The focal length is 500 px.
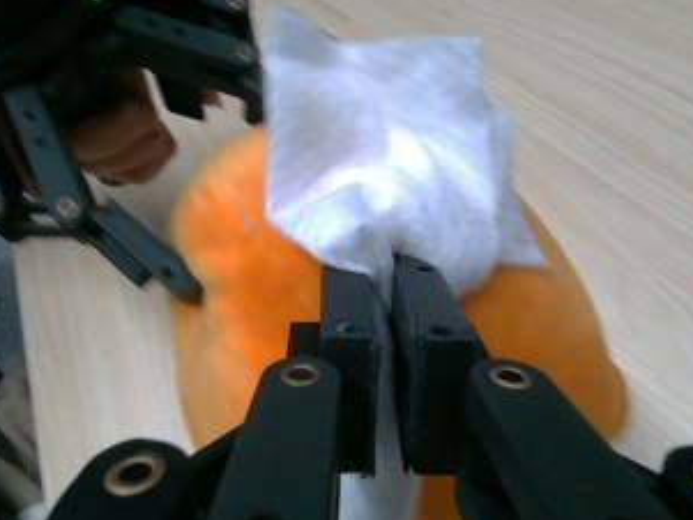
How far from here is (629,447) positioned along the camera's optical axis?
173mm

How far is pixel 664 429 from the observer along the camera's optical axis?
175mm

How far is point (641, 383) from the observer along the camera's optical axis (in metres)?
0.186

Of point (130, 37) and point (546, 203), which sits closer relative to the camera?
point (130, 37)

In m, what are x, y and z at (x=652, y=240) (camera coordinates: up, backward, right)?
(0.009, -0.224, 0.134)

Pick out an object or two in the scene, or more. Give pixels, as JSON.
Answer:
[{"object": "white wipe", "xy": [392, 155]}]

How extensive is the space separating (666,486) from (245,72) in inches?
6.26

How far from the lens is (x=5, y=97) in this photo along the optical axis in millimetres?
157

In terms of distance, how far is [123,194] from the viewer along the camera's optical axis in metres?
0.311

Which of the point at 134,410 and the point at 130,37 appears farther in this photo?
the point at 134,410

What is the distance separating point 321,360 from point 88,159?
17.3 centimetres

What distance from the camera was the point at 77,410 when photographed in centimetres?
21.7

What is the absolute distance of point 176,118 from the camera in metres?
0.355

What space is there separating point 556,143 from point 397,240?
0.694 feet

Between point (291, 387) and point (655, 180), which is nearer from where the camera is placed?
point (291, 387)

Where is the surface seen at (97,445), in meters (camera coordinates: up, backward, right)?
(-0.078, -0.204, -0.104)

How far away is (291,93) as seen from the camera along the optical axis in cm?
10.6

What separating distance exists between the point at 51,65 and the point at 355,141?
0.398 ft
